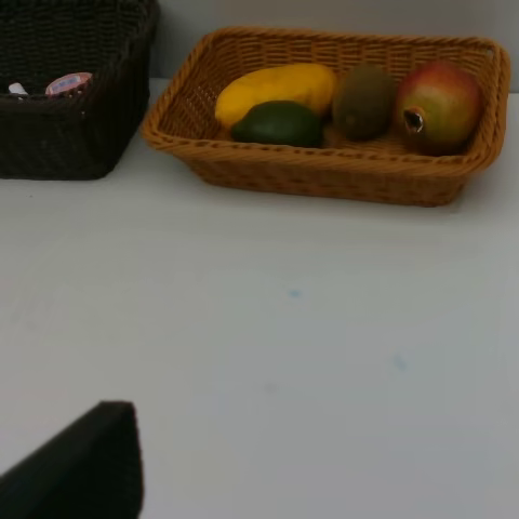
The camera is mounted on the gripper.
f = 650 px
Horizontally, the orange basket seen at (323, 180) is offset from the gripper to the left.
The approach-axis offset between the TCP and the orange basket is 0.434 m.
